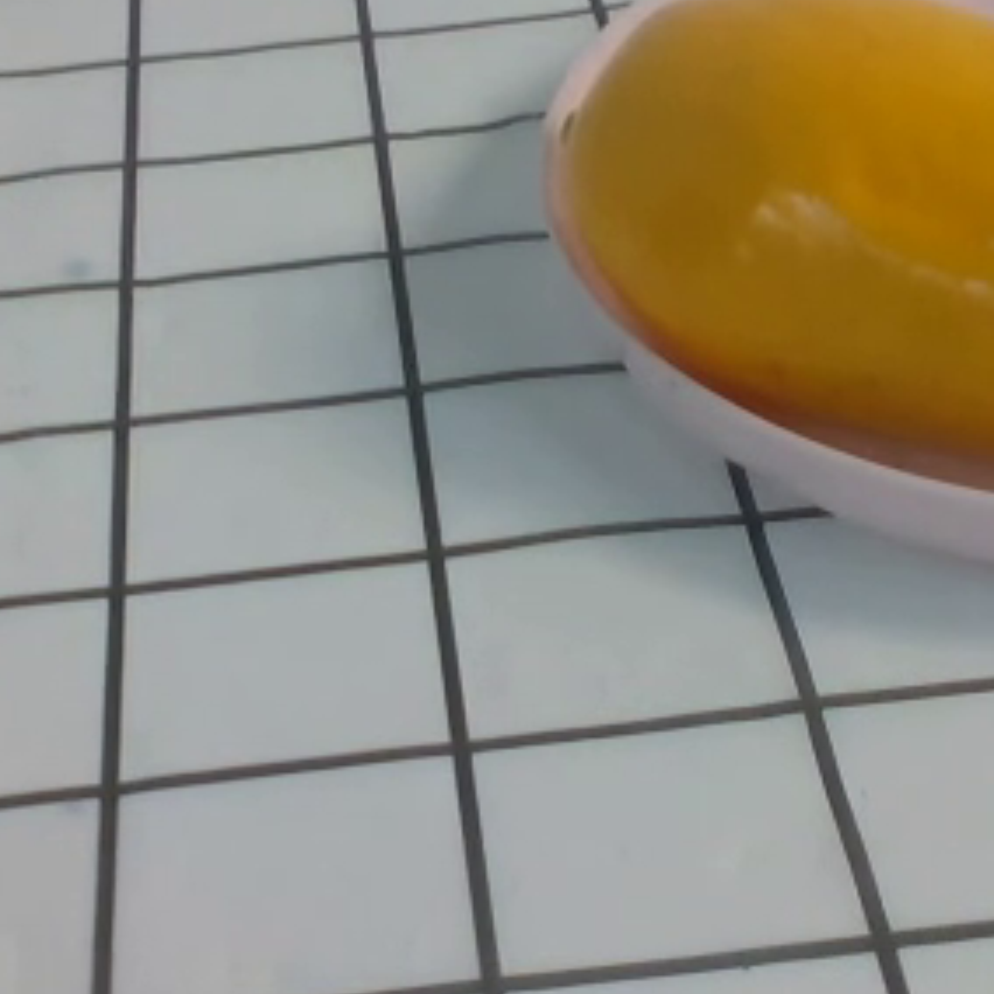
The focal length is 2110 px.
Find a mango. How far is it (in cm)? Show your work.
Position in the image: (894, 215)
Endpoints: (908, 440), (993, 22)
Size in pixels = √((993 - 908)² + (440 - 22)²) = 427 px
Physical size ≈ 6.4 cm
Distance = focal length · physical size / size in pixels = 2110 · 6.4 / 427 = 31.6 cm
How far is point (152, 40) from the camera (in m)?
0.44
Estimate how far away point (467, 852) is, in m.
0.27
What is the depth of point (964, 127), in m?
0.29
